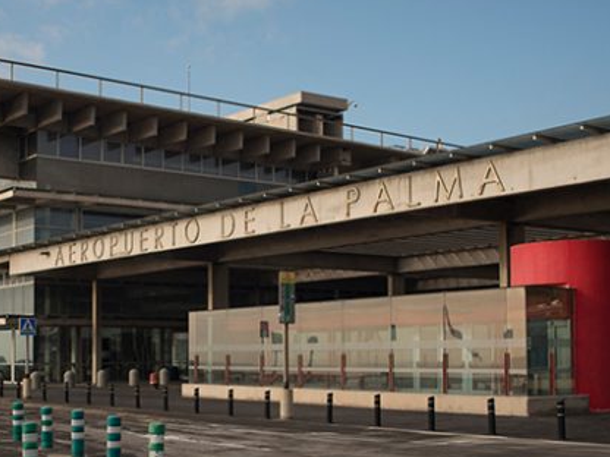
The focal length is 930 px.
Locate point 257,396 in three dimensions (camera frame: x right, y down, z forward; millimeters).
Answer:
(-1885, 6617, 36499)

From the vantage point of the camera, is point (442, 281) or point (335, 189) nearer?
point (335, 189)

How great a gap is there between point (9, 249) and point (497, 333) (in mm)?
32513

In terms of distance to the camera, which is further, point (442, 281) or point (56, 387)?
point (442, 281)

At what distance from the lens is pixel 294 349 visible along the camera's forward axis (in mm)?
35518

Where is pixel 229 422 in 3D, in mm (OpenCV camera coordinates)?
(-2129, 5479, 25989)

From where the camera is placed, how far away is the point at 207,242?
3932 cm

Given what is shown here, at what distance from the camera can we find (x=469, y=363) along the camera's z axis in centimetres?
2855

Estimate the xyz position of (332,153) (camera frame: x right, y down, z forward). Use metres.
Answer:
(1.78, -5.25, 67.31)

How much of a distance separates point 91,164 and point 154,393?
17.2m

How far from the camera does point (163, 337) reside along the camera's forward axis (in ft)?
190

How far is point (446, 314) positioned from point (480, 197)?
369 cm

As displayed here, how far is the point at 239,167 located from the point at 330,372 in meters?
32.0

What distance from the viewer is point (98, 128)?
55.1 m

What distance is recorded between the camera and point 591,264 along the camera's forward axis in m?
28.1

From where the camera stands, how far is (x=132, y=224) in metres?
42.5

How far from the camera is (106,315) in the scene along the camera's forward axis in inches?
2139

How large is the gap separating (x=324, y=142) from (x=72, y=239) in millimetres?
24251

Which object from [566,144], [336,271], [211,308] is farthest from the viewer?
[336,271]

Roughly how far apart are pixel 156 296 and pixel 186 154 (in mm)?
9700

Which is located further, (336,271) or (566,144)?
(336,271)

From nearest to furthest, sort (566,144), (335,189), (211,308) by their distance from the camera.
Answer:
(566,144), (335,189), (211,308)

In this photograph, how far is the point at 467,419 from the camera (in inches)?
1043
